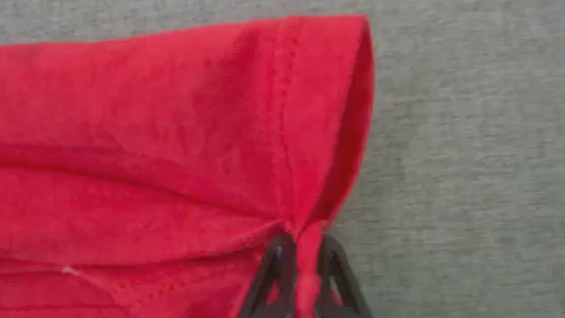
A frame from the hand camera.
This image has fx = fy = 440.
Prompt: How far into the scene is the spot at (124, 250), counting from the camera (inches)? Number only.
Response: 4.5

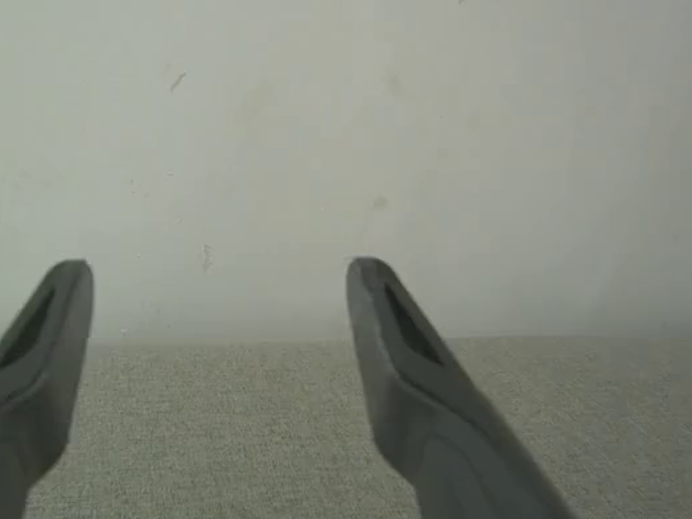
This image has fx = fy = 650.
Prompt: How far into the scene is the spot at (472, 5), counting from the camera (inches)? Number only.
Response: 16.9

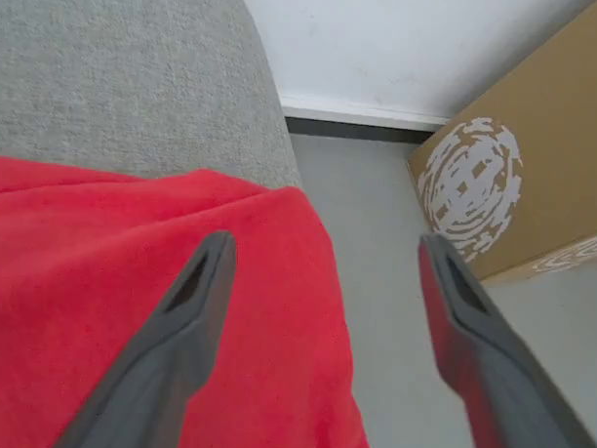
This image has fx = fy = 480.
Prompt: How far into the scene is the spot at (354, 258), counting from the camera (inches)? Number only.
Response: 26.8

